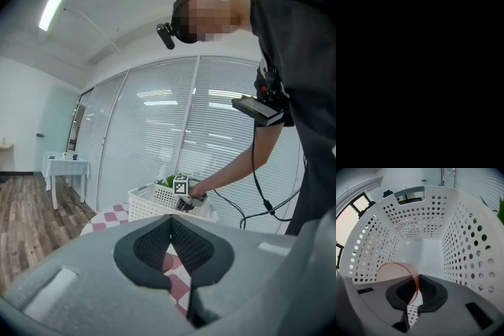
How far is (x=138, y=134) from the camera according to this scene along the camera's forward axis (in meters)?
1.048

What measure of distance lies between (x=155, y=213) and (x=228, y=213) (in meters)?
0.703

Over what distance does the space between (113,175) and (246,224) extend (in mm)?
1537

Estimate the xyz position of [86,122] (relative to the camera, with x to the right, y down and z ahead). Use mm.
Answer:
(-1605, -883, 1541)

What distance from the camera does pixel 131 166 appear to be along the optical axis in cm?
107.7

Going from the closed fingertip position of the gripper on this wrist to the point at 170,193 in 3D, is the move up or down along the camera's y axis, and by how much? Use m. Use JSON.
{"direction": "down", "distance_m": 0.102}

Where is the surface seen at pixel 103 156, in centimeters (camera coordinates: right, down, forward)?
(-91.3, -15.1, 127.0)

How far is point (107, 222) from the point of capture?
1.456ft

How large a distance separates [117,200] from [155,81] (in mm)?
1572

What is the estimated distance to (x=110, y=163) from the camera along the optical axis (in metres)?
1.209

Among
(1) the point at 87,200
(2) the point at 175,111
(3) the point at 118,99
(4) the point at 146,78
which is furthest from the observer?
(1) the point at 87,200

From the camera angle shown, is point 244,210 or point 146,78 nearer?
point 244,210

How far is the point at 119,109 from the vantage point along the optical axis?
3.879 ft

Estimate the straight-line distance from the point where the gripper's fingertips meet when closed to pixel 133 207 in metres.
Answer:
0.316

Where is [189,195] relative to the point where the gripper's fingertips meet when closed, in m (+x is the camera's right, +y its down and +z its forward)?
(0.075, 0.062, 0.291)

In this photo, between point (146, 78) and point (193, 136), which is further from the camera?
point (146, 78)

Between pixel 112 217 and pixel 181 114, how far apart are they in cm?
98.6

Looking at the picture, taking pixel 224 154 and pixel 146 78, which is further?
pixel 146 78

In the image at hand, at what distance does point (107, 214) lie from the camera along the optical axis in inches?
19.66

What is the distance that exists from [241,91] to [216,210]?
114.2 cm

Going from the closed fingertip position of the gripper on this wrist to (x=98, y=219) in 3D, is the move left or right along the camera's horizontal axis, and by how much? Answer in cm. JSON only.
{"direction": "left", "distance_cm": 38.3}

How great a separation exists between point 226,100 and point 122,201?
1.564m

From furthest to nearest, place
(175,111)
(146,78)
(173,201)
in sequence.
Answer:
(146,78) → (175,111) → (173,201)

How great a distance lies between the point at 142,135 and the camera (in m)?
1.033

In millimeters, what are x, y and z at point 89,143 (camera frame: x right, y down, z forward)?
(-1334, -402, 1428)

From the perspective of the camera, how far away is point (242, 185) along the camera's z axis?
683 millimetres

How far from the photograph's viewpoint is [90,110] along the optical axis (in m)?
1.507
